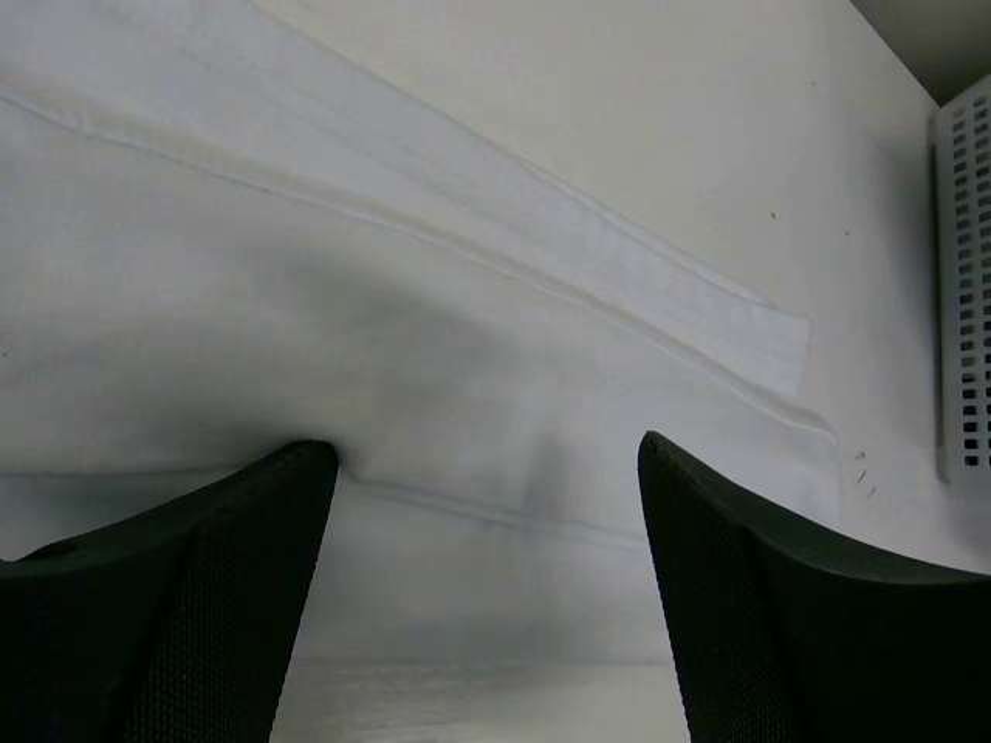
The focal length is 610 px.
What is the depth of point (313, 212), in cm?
16.5
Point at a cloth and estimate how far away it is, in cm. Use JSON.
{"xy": [264, 254], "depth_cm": 15.7}
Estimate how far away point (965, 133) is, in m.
0.41
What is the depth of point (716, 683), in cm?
9.3
